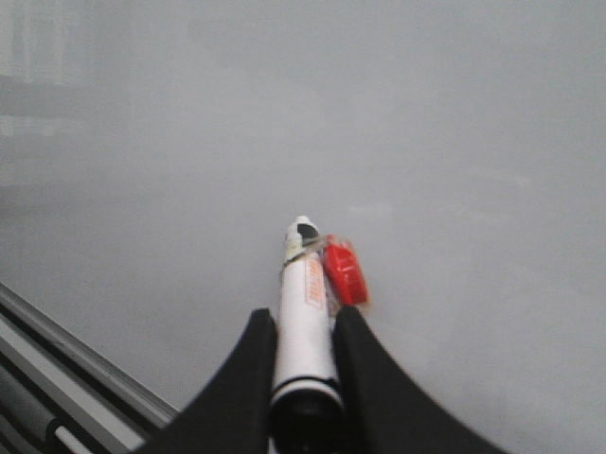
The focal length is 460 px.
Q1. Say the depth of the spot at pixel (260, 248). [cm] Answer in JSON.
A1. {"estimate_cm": 26.0}

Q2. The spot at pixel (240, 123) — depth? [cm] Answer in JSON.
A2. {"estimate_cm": 26.2}

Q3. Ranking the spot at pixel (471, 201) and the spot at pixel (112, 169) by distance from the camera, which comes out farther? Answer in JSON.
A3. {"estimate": "spot at pixel (112, 169)"}

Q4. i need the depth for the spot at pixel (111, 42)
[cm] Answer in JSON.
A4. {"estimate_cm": 32.8}

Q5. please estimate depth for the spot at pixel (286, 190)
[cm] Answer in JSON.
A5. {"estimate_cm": 24.6}

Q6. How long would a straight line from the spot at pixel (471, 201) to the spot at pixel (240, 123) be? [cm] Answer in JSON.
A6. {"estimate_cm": 13.4}

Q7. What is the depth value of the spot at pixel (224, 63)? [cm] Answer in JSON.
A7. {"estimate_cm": 26.6}

